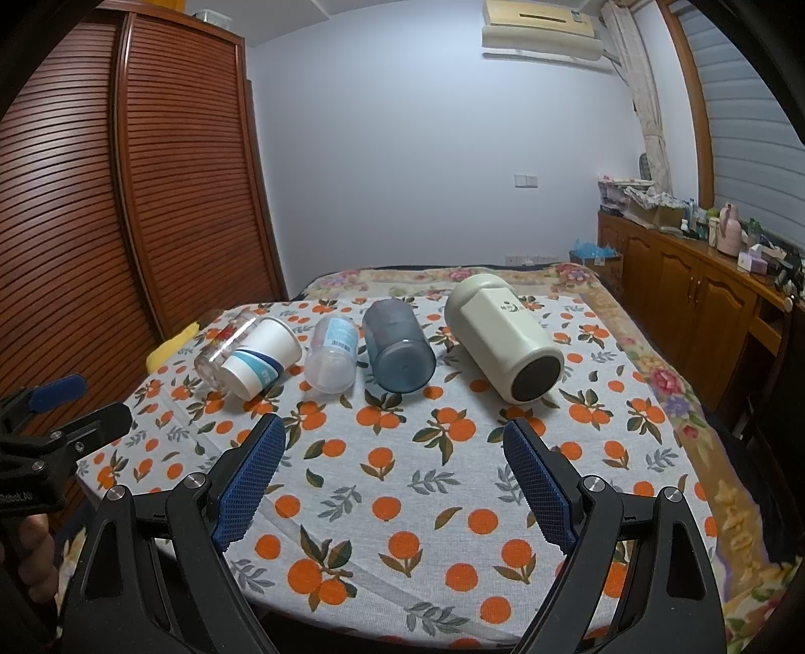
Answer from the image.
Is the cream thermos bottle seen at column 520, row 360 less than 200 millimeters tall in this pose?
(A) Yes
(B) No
(A)
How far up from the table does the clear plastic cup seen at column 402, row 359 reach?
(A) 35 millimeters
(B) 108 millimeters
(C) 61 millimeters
(C)
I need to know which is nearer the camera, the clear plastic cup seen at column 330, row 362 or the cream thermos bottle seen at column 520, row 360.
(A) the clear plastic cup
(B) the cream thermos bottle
(B)
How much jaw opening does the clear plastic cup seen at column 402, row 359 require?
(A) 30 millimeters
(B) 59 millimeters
(B)
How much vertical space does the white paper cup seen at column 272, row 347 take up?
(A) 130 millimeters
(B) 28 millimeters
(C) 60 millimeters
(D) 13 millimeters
(C)
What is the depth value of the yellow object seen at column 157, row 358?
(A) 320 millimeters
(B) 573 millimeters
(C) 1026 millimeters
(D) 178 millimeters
(B)
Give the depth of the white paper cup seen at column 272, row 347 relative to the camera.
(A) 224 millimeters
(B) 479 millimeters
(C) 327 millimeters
(C)
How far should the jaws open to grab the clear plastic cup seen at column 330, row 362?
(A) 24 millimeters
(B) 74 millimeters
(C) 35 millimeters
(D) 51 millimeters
(D)
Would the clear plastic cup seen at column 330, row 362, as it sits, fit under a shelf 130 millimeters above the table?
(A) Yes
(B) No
(A)
